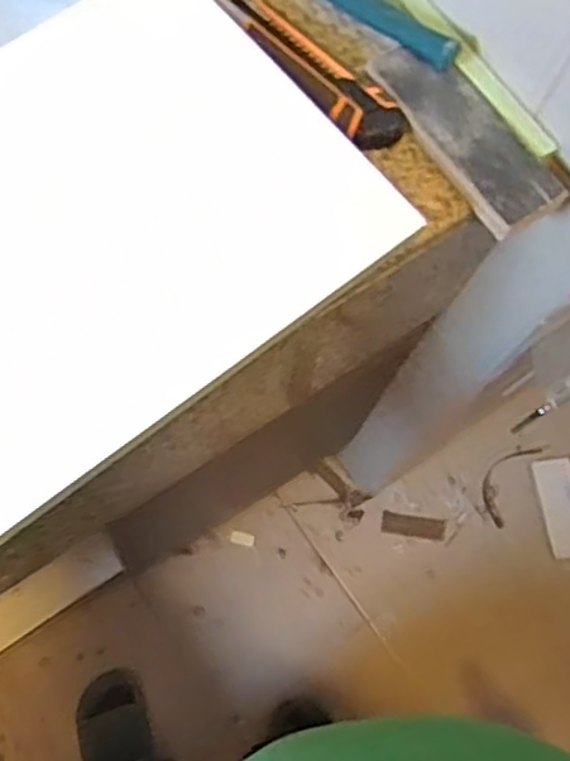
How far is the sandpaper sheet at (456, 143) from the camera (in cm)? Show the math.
Opposite edges: (391, 48), (536, 218)
Actual size ≈ 17.1 cm
Size in pixels = √((536 - 391)² + (218 - 48)²) = 223 px
Focal length ≈ 780 px
Distance = focal length · actual size / size in pixels = 780 · 17.1 / 223 = 59.8 cm
